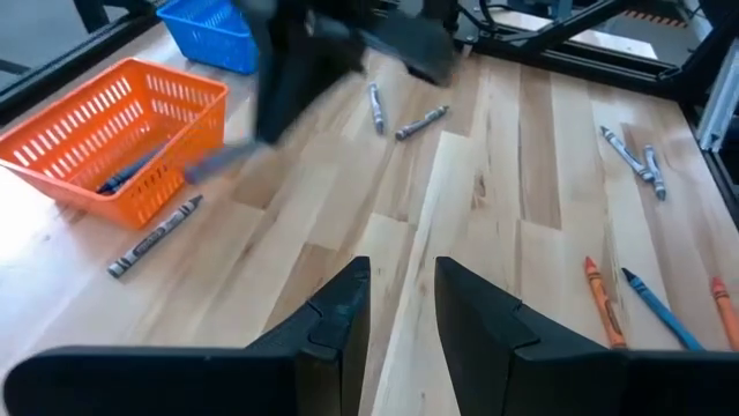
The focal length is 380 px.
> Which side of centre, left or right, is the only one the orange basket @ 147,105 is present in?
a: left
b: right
a
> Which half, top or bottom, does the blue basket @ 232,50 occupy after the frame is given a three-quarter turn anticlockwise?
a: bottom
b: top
b
